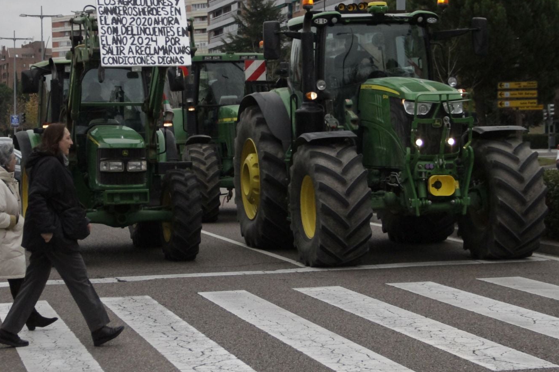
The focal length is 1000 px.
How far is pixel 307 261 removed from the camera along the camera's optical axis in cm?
1182

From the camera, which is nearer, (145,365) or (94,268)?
(145,365)

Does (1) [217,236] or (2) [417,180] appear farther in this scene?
(1) [217,236]

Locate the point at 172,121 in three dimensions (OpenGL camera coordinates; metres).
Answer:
(-1.41, 0.84, -13.13)

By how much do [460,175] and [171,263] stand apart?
12.1 feet

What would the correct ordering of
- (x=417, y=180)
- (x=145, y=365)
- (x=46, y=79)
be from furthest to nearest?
(x=46, y=79), (x=417, y=180), (x=145, y=365)

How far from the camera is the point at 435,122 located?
37.6 feet

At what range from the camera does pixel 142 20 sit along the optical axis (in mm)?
12732

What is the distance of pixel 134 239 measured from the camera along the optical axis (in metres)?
14.3

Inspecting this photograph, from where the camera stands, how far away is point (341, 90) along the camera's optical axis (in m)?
12.5

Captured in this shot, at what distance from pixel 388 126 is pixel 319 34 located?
159 centimetres

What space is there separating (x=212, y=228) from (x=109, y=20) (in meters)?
5.37

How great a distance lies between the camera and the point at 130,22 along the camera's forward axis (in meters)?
12.7

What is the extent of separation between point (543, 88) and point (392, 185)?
1554 inches

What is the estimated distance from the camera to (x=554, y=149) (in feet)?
195

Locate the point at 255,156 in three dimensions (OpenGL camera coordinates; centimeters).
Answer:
(-33, 40, -1370)

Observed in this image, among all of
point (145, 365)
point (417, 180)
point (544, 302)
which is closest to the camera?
point (145, 365)

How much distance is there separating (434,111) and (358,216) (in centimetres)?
151

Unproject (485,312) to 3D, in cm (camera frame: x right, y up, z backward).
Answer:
(180, -111, -889)

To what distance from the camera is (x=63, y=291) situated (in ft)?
33.9

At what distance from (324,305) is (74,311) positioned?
2.31 meters

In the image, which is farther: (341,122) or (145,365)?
(341,122)

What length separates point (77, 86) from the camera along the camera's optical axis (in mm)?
13036
